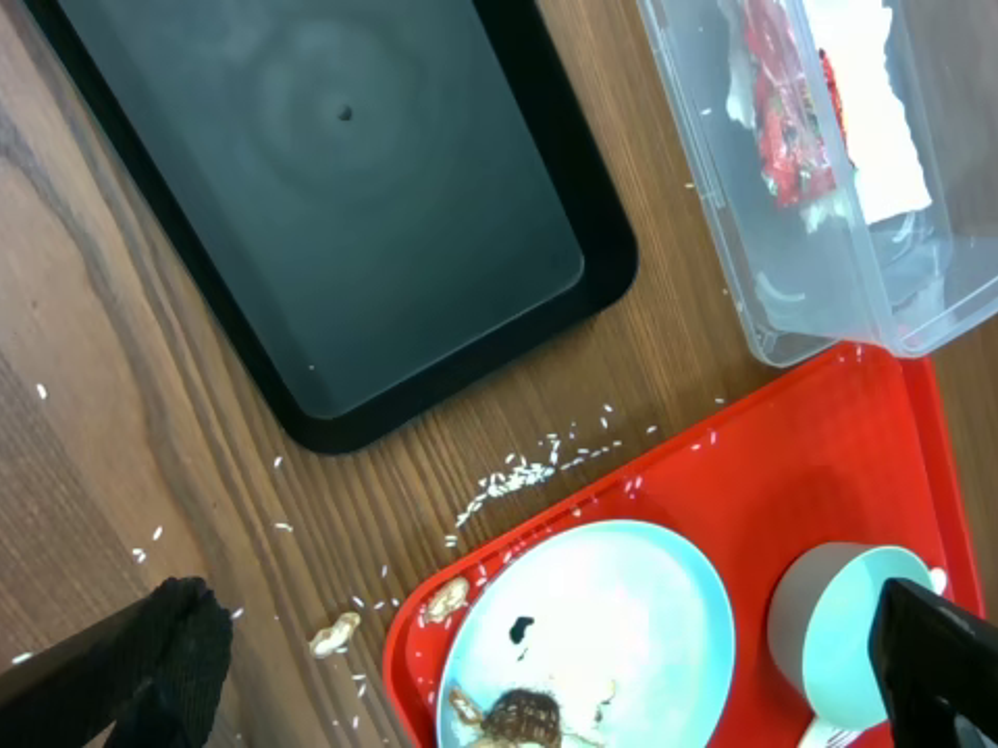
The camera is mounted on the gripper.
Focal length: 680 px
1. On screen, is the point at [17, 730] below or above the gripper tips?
below
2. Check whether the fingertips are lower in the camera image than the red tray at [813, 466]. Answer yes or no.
yes
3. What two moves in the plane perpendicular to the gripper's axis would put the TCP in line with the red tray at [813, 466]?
0.177 m to the right, 0.181 m down
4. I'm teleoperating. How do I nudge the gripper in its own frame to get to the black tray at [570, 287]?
0.012 m to the right, 0.047 m down, 0.279 m forward
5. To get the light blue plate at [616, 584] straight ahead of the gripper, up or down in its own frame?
down
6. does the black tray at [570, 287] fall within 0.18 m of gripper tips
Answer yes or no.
no
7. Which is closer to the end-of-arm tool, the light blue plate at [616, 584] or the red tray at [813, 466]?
light blue plate
